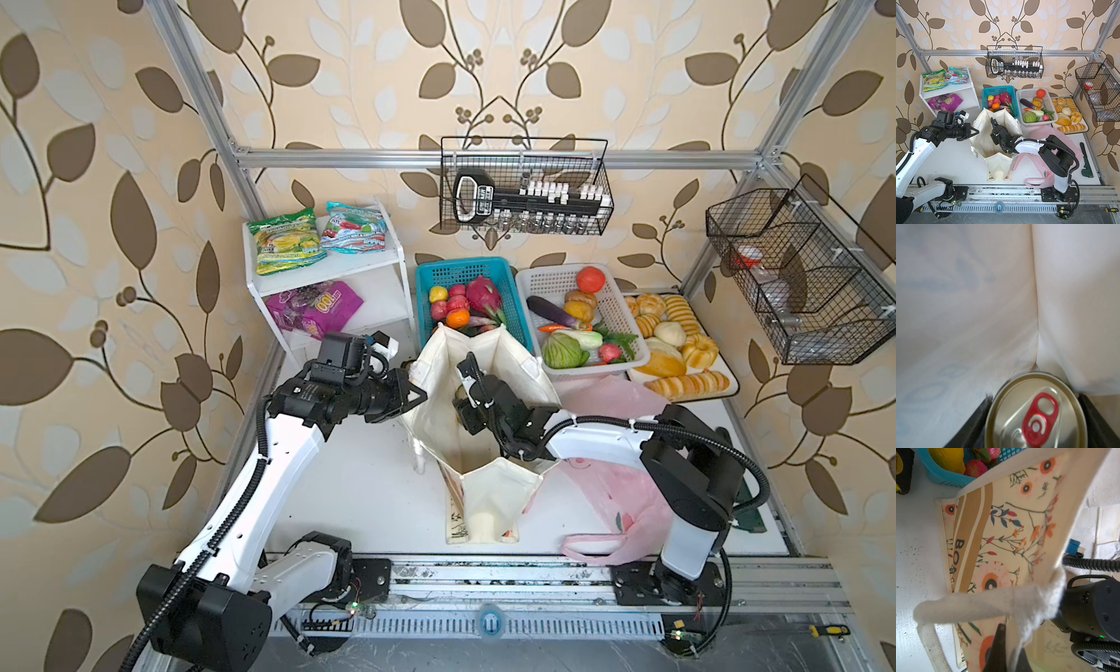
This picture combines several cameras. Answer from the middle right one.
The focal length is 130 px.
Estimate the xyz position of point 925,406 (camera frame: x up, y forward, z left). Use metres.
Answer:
(-0.043, 0.095, 0.051)

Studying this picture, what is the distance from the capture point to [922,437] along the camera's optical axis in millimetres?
110

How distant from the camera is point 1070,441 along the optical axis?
6.3 cm

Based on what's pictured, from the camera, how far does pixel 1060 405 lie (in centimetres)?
6.8

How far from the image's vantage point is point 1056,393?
2.76 inches

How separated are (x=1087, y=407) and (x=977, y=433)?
7.0 cm

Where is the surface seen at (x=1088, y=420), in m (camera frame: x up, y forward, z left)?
(-0.044, 0.063, -0.044)

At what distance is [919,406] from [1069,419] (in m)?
0.091

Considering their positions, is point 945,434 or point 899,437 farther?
point 945,434

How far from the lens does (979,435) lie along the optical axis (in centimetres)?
9.0

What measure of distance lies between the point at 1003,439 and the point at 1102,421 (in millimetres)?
53

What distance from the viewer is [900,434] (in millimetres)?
96

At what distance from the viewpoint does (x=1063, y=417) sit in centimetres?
6.6

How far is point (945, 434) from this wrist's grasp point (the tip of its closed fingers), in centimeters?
8.1

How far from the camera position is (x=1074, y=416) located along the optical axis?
65mm

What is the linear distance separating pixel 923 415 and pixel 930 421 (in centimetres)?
1.3

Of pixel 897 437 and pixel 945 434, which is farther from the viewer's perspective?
pixel 945 434

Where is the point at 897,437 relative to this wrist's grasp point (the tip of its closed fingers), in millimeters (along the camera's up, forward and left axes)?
(-11, 3, 86)

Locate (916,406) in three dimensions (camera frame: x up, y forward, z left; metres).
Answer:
(-0.040, 0.091, 0.053)

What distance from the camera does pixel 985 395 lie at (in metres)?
0.130

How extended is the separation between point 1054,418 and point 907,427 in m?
0.092

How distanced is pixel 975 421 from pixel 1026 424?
3.2cm
